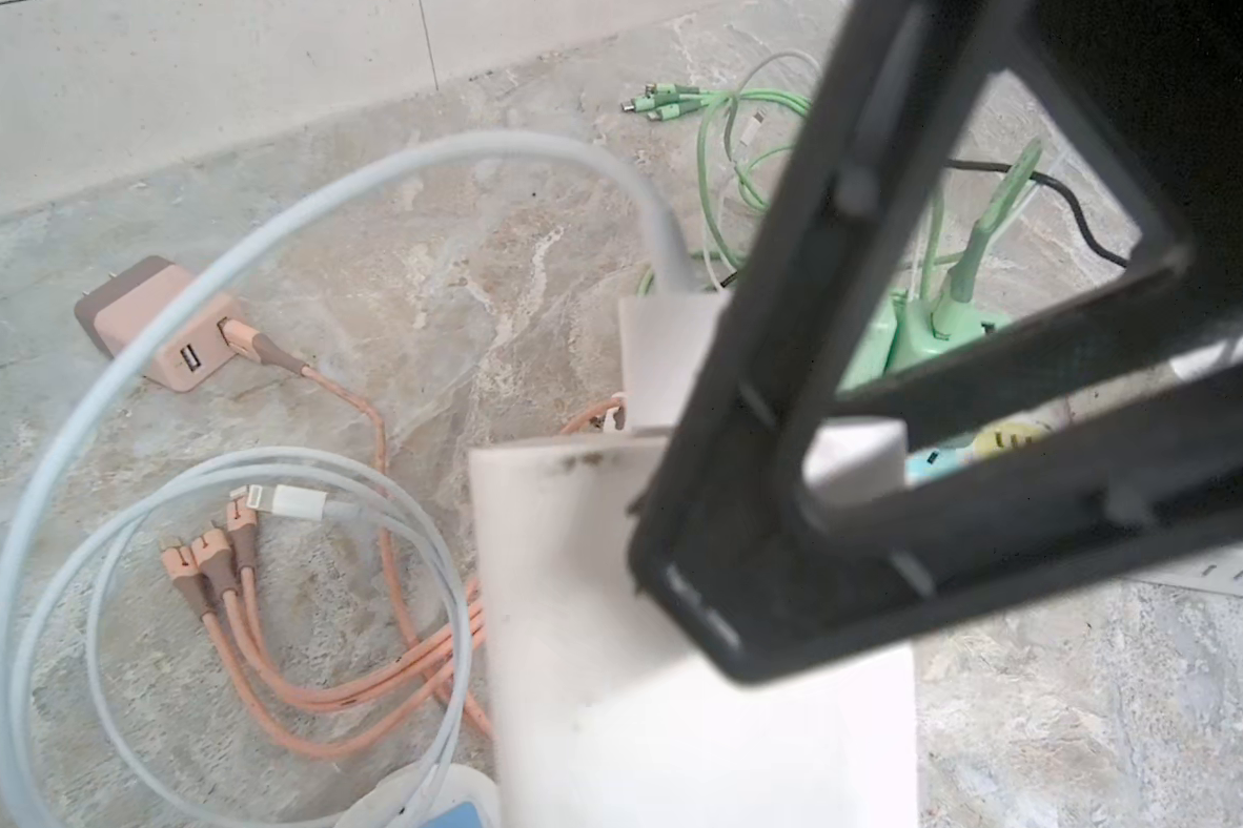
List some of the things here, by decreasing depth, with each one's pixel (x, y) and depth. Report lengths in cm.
green charging cable: [661, 102]; 47.5 cm
pink charger: [117, 311]; 28.4 cm
orange charging cable: [217, 573]; 24.4 cm

